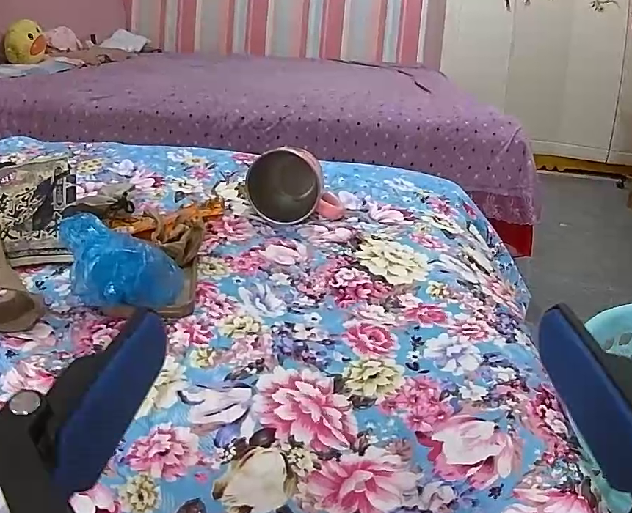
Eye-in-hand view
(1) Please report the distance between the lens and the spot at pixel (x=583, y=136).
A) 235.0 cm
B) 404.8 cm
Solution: A
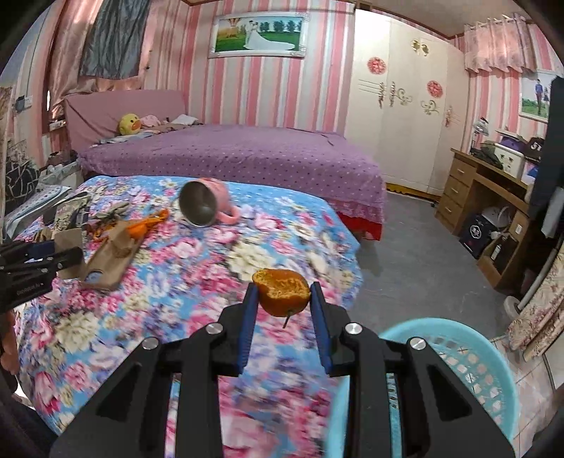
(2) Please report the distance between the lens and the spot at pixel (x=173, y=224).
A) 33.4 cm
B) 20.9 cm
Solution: A
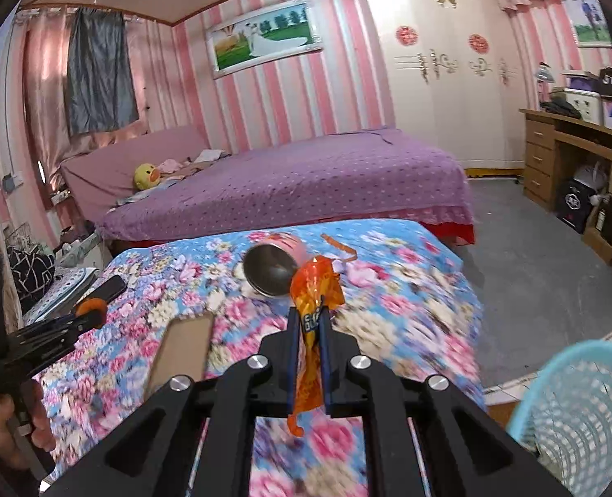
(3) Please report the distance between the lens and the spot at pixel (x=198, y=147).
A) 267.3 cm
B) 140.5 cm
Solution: A
